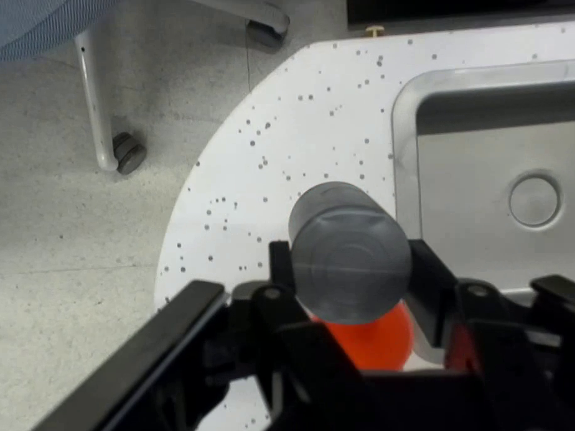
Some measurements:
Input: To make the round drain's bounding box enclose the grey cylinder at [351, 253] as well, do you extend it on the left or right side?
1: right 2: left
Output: 2
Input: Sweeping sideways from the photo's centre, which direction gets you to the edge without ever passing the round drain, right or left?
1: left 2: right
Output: 1
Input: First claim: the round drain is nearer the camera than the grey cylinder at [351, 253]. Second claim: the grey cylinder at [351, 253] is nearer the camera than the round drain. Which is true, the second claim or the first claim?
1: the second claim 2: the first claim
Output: 1
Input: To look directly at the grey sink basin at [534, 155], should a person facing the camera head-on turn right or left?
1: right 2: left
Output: 2
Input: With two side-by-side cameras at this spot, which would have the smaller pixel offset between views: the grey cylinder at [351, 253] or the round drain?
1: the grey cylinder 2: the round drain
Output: 2
